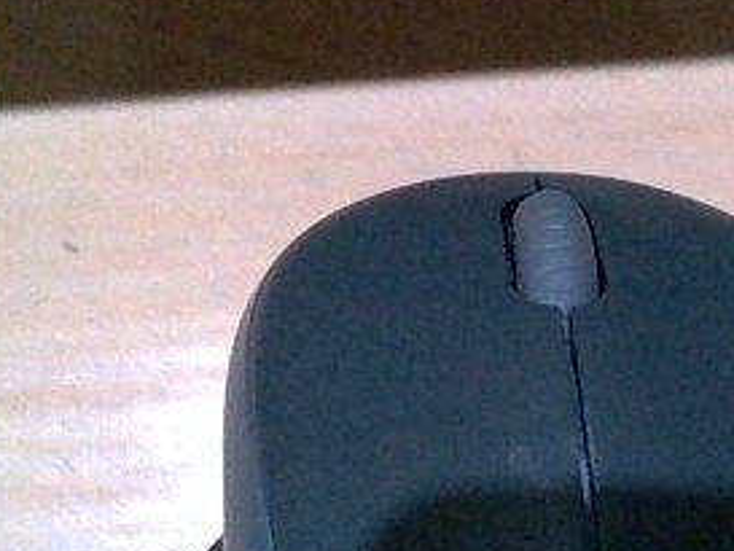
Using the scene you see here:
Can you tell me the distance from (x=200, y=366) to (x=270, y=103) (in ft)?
0.140

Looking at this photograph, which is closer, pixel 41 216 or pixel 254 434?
pixel 254 434

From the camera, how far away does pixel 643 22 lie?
16.1cm

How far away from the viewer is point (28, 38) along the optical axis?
0.536 feet

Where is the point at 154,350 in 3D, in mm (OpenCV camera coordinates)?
(-26, 9, 134)

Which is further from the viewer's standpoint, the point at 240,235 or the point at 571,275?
the point at 240,235

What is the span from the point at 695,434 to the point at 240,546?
36 mm

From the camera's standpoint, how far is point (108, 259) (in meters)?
0.142

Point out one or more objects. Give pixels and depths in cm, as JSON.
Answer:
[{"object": "grey mouse", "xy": [568, 549], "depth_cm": 7.4}]

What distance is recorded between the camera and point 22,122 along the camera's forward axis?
0.508 ft

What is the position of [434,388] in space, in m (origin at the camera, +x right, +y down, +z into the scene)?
(0.005, 0.009, 0.083)

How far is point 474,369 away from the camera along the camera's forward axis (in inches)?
3.31

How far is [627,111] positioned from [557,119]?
1.0cm

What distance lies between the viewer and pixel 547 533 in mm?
75

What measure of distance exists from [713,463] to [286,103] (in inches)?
3.66

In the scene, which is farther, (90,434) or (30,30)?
(30,30)

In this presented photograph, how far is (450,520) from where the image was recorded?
0.251 ft

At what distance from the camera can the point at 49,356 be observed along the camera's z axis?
0.135 metres
